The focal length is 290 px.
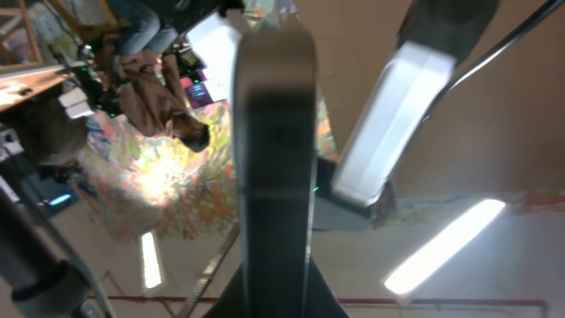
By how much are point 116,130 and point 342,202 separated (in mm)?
3146

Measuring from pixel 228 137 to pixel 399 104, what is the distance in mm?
2511

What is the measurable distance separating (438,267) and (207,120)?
2.179 meters

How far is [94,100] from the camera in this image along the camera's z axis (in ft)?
4.630

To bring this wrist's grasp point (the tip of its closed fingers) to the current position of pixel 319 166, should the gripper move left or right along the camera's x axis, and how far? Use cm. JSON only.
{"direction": "right", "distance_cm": 4.8}

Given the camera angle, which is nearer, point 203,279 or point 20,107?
point 20,107

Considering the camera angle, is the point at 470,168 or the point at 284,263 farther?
the point at 470,168

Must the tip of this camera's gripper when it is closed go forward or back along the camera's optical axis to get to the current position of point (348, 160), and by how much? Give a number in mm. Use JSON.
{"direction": "forward", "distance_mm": 216}

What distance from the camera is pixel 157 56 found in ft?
5.464

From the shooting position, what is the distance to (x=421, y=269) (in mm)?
1904

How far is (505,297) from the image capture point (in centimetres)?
210.0

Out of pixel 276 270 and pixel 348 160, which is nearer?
pixel 276 270

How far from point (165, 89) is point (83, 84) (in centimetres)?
42.3

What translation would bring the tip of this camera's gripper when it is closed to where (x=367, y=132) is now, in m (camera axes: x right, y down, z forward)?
(0.087, -0.061, 0.194)

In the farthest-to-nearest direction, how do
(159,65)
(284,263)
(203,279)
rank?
(203,279), (159,65), (284,263)

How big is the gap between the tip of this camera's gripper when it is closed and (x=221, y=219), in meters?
3.216

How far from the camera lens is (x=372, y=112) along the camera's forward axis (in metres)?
0.279

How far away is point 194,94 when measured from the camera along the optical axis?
2438 millimetres

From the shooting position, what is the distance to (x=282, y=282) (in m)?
0.062

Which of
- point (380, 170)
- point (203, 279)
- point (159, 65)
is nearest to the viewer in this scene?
point (380, 170)

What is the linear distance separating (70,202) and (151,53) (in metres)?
2.854

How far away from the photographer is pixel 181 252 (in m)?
3.368

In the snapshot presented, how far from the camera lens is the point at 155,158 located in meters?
2.972

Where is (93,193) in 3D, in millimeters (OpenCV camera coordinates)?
(-2258, 395, 3374)

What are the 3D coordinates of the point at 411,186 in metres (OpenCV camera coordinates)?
(0.411, 0.086, 0.911)

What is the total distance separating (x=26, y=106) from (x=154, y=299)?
2248mm

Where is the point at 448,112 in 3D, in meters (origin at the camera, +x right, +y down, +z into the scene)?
(0.450, -0.128, 0.771)
